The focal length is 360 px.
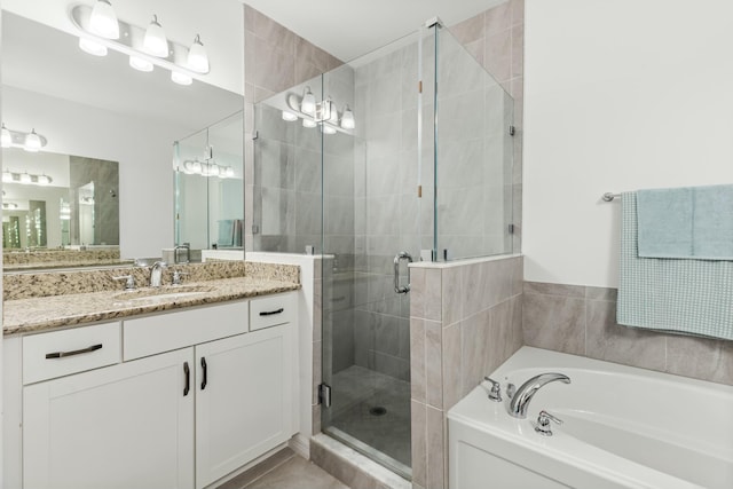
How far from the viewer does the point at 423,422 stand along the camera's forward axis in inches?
58.1

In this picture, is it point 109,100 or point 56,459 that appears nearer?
point 56,459

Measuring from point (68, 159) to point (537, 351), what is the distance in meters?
2.62

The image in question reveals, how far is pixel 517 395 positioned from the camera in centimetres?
141

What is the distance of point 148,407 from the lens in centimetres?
140

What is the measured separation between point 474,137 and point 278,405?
1.71 m

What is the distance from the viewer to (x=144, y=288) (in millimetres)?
1887

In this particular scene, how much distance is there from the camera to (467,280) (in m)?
1.57

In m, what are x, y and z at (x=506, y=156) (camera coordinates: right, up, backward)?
(0.84, 0.53, -2.19)

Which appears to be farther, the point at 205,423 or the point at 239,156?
the point at 239,156

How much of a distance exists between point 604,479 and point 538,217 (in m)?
1.43

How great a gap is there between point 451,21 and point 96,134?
230cm

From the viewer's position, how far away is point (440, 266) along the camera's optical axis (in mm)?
1426

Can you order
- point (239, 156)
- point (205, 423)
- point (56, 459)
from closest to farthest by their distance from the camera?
point (56, 459), point (205, 423), point (239, 156)

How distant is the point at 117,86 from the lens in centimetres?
181

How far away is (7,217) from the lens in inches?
60.1

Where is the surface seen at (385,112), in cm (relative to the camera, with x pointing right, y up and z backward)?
(12, 85, -234)

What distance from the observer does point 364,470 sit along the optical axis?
170 cm

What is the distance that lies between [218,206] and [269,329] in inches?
35.5

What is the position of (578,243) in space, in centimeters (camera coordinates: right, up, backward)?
(118, 1, -203)

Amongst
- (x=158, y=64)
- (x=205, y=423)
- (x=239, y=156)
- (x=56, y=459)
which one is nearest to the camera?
(x=56, y=459)

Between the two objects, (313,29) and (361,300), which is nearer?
(361,300)

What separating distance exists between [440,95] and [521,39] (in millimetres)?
1084
